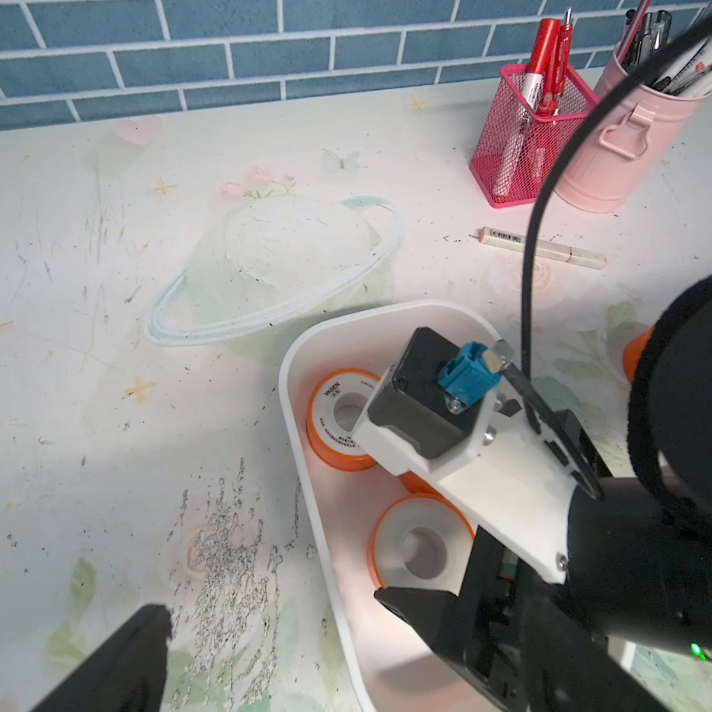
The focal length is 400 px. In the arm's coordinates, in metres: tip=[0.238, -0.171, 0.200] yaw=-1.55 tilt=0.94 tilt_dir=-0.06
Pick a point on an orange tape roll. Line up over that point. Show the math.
Orange tape roll: at (337, 401)
Spot straight below the gripper: (312, 599)
Error right in the picture ≈ 0.015 m
Error up in the picture ≈ 0.126 m
Picture right, in the arm's axes = (cos(yaw), sin(yaw)) = (cos(-1.55), sin(-1.55)) = (0.021, -1.000)
Picture up, in the arm's axes = (-sin(yaw), cos(yaw)) = (1.000, 0.021)
Move = error right * picture right + error up * picture up = 0.015 * (0.021, -1.000) + 0.126 * (1.000, 0.021) = (0.126, -0.012) m
Goal = tip + move = (0.238, -0.171) + (0.126, -0.012) = (0.364, -0.183) m
Length of the move = sqrt(0.126^2 + (-0.012)^2) = 0.127 m
Lined up to begin with (within 0.02 m)? 0.127 >= 0.02, so no
